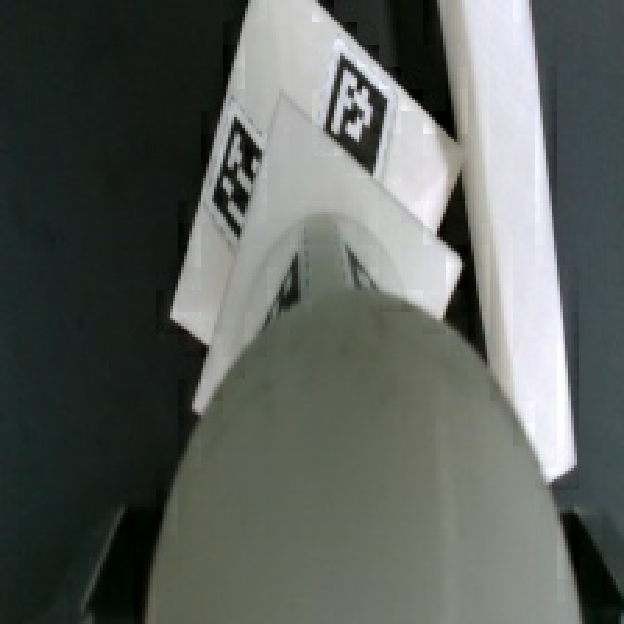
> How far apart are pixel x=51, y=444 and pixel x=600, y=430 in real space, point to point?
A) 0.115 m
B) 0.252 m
B
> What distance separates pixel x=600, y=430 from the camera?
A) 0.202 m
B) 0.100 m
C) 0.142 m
A
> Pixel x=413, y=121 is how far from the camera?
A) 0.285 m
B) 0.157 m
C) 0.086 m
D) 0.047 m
B
